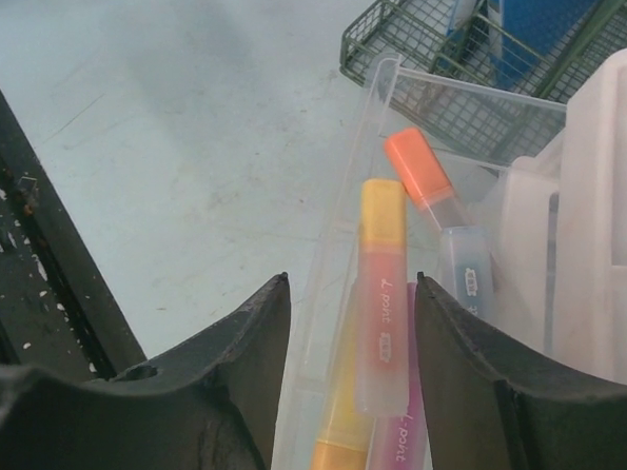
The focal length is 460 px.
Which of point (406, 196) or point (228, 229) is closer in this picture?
point (406, 196)

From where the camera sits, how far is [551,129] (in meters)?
0.234

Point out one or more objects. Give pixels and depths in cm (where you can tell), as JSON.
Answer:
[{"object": "orange-capped highlighter", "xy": [417, 170], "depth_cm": 23.7}, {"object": "clear drawer", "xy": [370, 117]}, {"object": "yellow-capped highlighter", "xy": [383, 296], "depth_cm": 20.4}]

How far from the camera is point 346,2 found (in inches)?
19.10

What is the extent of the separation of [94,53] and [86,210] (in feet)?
0.533

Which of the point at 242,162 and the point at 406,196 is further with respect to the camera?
the point at 242,162

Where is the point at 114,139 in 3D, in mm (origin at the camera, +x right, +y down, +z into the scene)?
(-174, -84, 416)

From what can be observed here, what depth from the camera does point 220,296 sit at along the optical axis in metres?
0.370

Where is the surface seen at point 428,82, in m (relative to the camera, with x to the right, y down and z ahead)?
(0.057, -0.075, 0.218)

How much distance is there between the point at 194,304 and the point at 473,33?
338mm

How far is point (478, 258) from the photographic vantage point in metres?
0.208

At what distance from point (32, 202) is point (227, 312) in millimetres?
189

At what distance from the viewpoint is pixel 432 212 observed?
0.752ft

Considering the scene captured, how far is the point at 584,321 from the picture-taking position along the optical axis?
152 mm

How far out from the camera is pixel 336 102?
44.0 cm

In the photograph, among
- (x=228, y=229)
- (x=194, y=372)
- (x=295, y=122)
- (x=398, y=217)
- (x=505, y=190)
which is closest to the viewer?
(x=194, y=372)

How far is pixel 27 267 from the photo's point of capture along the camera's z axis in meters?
0.372

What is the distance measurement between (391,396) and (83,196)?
1.049 feet
